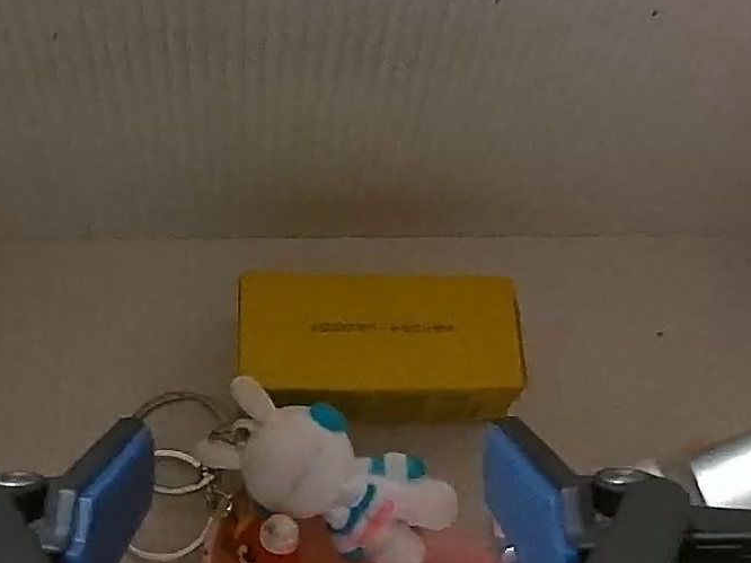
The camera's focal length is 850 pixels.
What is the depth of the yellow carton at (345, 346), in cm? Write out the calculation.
Actual size ≈ 7.1 cm
Edges: (236, 345), (523, 349)
Apparent size = √((523 - 236)² + (349 - 345)²) = 287 px
Depth = focal length · actual size / apparent size = 850 · 7.1 / 287 = 21.0 cm
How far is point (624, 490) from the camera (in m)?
0.104
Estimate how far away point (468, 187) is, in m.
0.233
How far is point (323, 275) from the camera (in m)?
0.209
